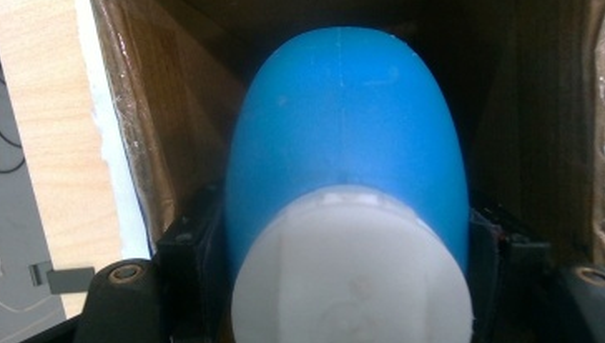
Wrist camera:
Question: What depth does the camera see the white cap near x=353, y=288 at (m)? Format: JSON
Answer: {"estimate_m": 0.056}

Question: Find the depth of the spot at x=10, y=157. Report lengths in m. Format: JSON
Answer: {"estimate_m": 1.152}

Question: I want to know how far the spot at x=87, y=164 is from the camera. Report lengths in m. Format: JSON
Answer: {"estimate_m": 0.280}

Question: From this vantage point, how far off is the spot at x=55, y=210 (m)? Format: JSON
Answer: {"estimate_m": 0.298}

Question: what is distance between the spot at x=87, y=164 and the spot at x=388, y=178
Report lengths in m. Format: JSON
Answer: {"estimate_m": 0.280}

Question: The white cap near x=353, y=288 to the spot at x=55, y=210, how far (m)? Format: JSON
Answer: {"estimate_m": 0.324}

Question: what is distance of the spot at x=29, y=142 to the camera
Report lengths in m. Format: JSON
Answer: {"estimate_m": 0.289}

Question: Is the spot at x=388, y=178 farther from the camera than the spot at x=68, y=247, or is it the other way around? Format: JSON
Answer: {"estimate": "spot at x=68, y=247"}

